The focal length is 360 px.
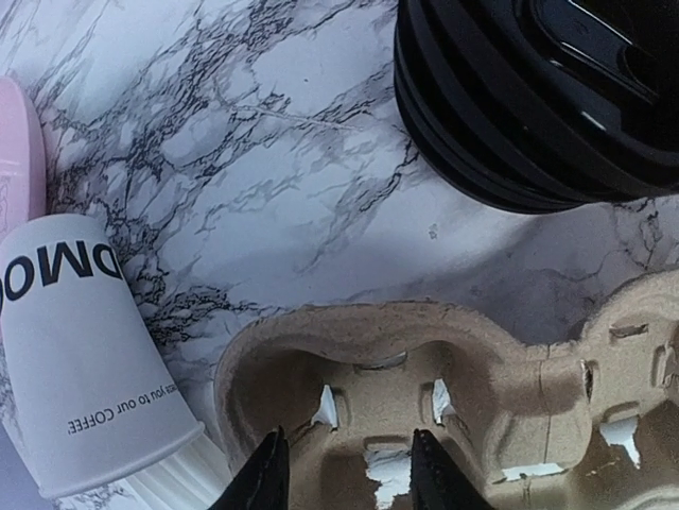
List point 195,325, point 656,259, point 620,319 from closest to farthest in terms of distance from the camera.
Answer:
point 620,319 < point 656,259 < point 195,325

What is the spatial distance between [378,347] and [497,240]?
6.6cm

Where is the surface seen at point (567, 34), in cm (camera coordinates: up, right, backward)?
(5.4, 5.3, -6.2)

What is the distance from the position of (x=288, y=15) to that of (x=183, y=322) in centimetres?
15.3

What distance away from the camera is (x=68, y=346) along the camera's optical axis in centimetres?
10.4

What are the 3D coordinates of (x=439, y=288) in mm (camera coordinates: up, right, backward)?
(-10, 36, -135)

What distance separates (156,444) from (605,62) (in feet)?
0.60

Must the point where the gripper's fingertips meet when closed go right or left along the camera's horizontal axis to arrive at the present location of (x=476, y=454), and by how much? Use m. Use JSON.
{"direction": "right", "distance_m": 0.042}

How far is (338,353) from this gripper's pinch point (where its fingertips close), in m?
0.03

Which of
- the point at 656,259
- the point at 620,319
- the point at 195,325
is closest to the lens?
the point at 620,319

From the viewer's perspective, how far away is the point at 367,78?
0.435 feet

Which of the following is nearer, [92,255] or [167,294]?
[92,255]

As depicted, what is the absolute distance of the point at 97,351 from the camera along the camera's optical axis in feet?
0.36

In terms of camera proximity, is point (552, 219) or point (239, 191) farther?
point (239, 191)

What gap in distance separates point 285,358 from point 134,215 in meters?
0.11

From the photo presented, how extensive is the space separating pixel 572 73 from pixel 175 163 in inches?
6.35

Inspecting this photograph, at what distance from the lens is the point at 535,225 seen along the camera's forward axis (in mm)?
125

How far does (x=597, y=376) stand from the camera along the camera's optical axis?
0.12m

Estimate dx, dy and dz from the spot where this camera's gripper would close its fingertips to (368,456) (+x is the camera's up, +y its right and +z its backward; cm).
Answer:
(-3.4, 0.9, -5.2)

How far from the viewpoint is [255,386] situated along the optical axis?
0.11m

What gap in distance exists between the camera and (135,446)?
4.01 inches

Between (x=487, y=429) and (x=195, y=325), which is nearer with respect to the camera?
(x=487, y=429)

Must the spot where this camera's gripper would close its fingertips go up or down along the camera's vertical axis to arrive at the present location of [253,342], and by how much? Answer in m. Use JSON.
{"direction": "up", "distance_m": 0.029}

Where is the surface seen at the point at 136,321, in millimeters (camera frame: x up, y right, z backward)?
(-26, -93, -139)

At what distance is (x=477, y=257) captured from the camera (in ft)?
0.43

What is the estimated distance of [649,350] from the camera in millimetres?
117
